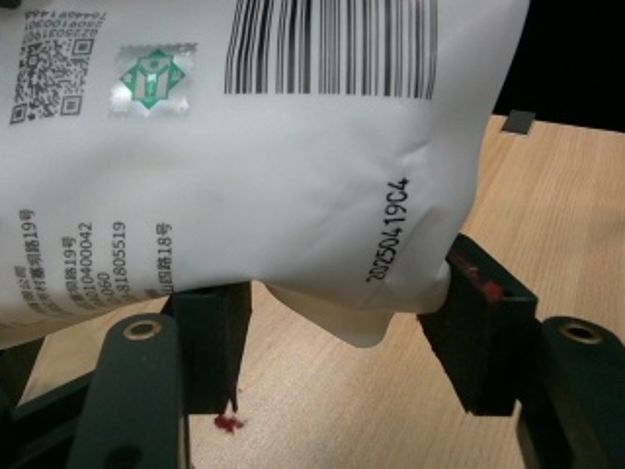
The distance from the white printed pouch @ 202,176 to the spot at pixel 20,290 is 4 centimeters.
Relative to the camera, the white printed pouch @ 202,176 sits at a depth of 6 centimeters.
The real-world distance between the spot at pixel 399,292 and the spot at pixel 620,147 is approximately 34 centimeters.
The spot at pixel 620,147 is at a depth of 33 centimeters.
